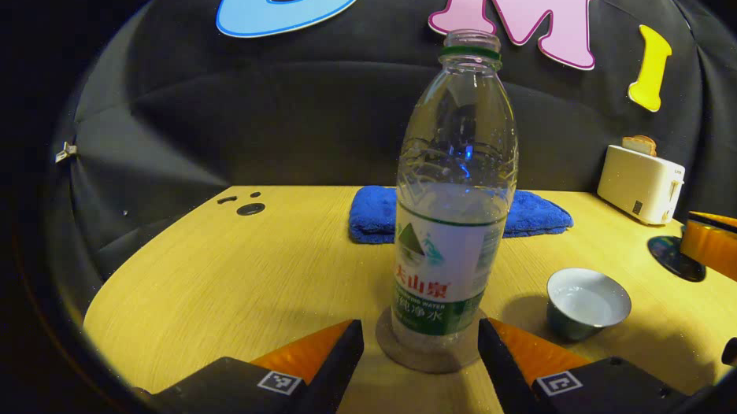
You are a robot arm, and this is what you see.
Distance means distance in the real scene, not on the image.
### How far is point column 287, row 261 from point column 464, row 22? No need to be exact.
Approximately 500mm

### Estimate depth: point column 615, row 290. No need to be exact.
Approximately 137mm

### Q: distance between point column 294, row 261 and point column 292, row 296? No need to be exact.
Approximately 64mm

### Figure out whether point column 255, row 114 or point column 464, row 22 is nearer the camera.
Point column 464, row 22

